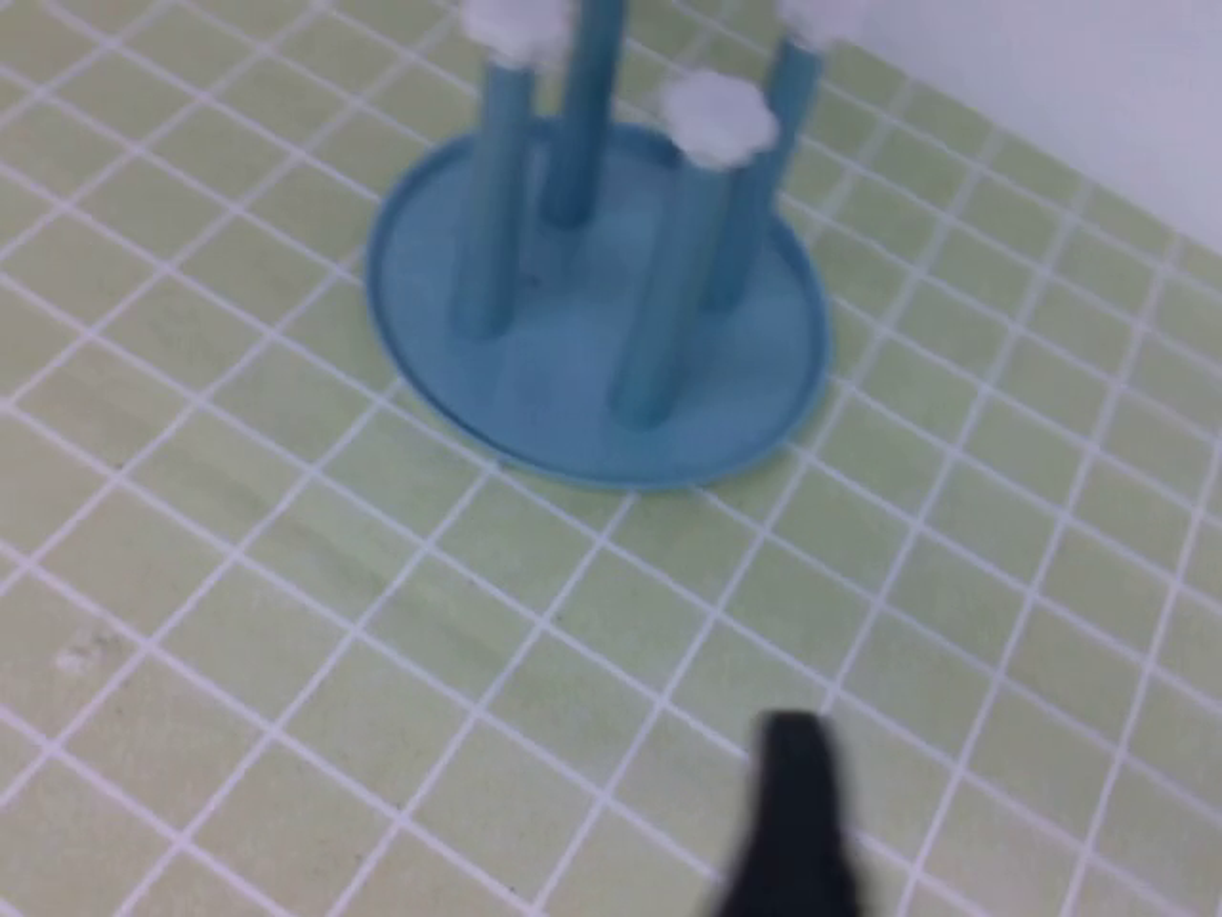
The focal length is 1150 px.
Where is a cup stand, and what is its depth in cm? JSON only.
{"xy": [602, 325], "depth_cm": 46.5}
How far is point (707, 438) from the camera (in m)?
0.447
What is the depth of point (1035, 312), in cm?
52.3
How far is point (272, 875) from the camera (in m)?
0.341
